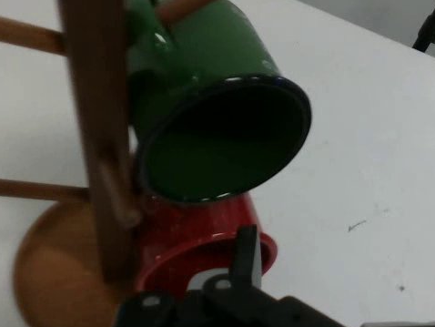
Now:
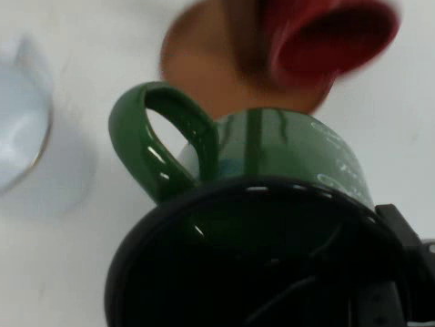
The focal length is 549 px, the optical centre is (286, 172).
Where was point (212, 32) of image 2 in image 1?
[82, 232]
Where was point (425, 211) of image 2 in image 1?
out of view
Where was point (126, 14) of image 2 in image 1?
out of view
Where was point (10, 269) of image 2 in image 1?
out of view
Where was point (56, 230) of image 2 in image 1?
out of view
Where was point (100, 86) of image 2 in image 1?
out of view
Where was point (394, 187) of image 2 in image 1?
out of view
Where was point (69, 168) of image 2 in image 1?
out of view
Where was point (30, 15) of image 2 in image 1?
out of view
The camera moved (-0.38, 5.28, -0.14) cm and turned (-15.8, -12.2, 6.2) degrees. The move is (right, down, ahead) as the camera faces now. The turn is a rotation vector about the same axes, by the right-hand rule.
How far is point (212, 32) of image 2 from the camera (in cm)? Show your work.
Match in image 1: (82, 232)
Lens distortion: small
With the camera's turn undone = (82, 232) rotated by (15.8, 12.2, -6.2) degrees = (206, 95)
Disparity in y = 95 - 32 = 63 px
Pixels from centre = 95 - 172 = -77 px
Depth = (focal length × move down - pixels from centre × move ahead) / disparity = (549 × 5.28 - (-77) × (-0.14)) / 63 = (2898.72 - 10.78) / 63 = 2887.94 / 63 = 45.8 cm
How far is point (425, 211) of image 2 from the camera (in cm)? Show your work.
Match in image 1: out of view, so can't triangulate
Estimated depth ≈ 44.2 cm
